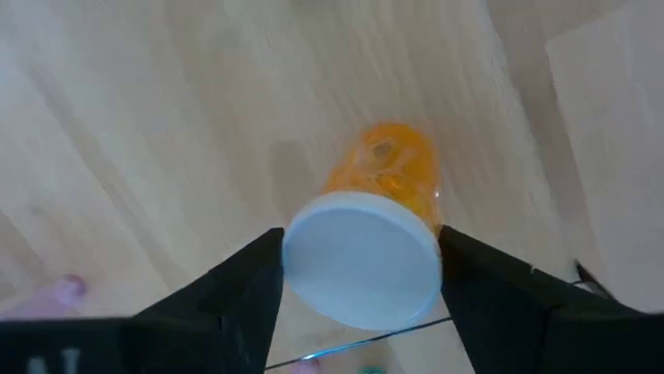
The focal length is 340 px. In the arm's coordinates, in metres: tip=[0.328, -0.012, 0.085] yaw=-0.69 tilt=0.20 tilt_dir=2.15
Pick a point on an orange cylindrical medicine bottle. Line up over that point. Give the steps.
Orange cylindrical medicine bottle: at (379, 224)
Going straight down, the gripper lands at: (365, 246)
Offset right in the image ≈ 0.006 m
Offset up in the image ≈ 0.016 m
Image right, in the arm's axes = (cos(yaw), sin(yaw)) = (cos(-0.69), sin(-0.69)) = (0.771, -0.637)
Image up, in the arm's axes = (-sin(yaw), cos(yaw)) = (0.637, 0.771)
Move = offset right × image right + offset up × image up = 0.006 × (0.771, -0.637) + 0.016 × (0.637, 0.771) = (0.015, 0.009) m
Target = tip + move = (0.328, -0.012) + (0.015, 0.009) = (0.343, -0.003) m
Distance to move = √(0.015² + 0.009²) = 0.017 m
Lined up before moving (within 0.02 m)? 0.017 < 0.02, so yes
